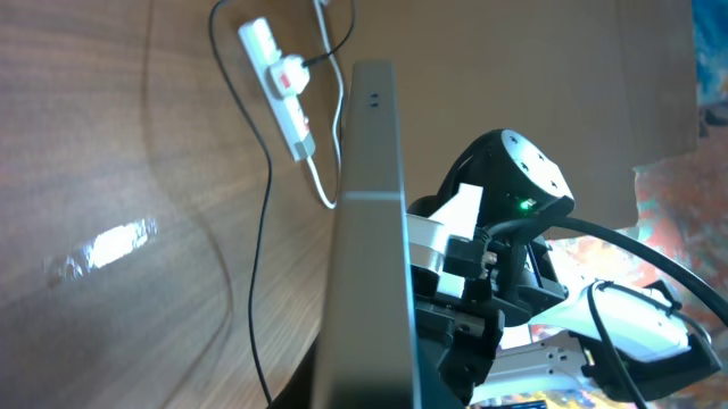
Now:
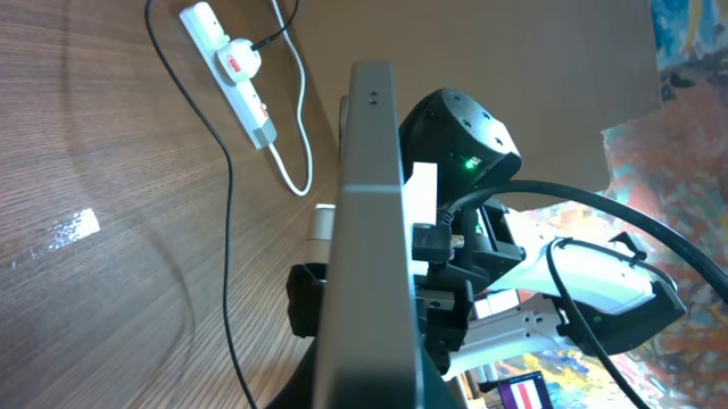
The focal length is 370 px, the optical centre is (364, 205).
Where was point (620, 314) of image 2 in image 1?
[651, 362]
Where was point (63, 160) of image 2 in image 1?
[134, 170]
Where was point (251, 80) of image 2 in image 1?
[298, 95]
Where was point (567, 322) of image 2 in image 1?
[591, 363]
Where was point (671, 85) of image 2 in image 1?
[705, 123]
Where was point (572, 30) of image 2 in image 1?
[613, 66]
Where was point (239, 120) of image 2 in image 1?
[282, 133]
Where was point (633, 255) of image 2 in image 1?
[669, 304]
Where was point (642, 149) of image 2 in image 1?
[669, 185]
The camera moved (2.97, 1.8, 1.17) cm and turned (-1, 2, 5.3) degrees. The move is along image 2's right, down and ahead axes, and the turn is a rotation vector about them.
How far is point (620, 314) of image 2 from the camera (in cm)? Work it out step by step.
Match in image 1: (651, 362)
Lens distortion: small
Corrected for the turn = (651, 362) rotated by (1, -2, -5.3) degrees = (641, 325)
Shift in x = 641 − 620 = 21 px
Pixels from centre = 641 − 364 = 277 px
Depth = (focal length × move right − pixels from centre × move ahead) / shift = (370 × 2.97 − 277 × 1.17) / 21 = (1098.9 − 324.09) / 21 = 774.81 / 21 = 36.9 cm
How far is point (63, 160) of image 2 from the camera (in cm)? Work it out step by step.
Match in image 1: (134, 170)
Lens distortion: small
Corrected for the turn = (134, 170) rotated by (1, -2, -5.3) degrees = (113, 185)
Shift in x = 113 − 63 = 50 px
Pixels from centre = 113 − 364 = -251 px
Depth = (focal length × move right − pixels from centre × move ahead) / shift = (370 × 2.97 − (-251) × 1.17) / 50 = (1098.9 − (-293.67)) / 50 = 1392.57 / 50 = 27.9 cm
